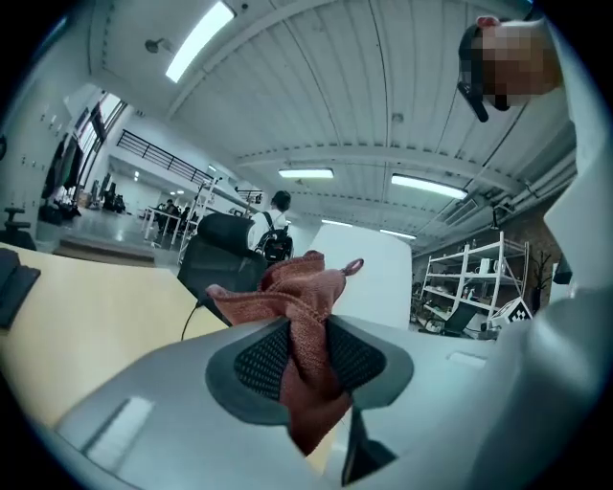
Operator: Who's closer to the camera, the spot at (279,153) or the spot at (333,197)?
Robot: The spot at (279,153).
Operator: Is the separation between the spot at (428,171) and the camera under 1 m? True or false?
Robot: False.
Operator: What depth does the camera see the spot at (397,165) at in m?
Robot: 2.02 m.
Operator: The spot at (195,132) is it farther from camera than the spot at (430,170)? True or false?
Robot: True.
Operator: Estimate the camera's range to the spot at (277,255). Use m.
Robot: 1.25 m.
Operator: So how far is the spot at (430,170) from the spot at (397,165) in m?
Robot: 0.57 m.
